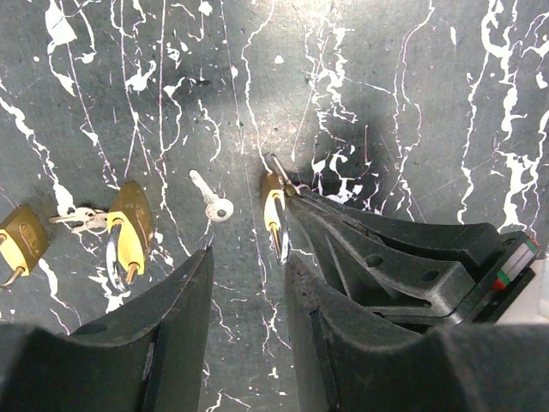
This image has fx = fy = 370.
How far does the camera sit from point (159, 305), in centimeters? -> 8.4
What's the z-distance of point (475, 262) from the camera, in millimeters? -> 164
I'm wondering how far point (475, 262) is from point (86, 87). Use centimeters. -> 22.2
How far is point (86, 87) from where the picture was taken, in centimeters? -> 21.0
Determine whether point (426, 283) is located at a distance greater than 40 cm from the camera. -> no
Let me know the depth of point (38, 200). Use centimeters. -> 24.1
